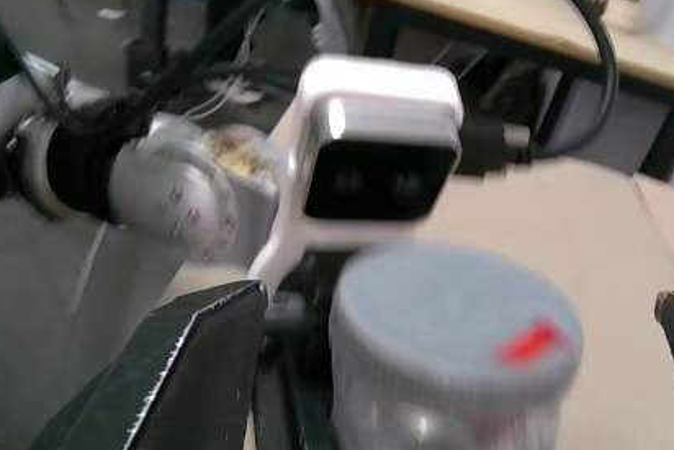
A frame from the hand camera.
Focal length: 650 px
How much jaw opening does the grey lid require, in millimeters? No need to be exact.
46
Give me the range from the camera to the grey lid. In millimeters, please. No need to be exact.
116
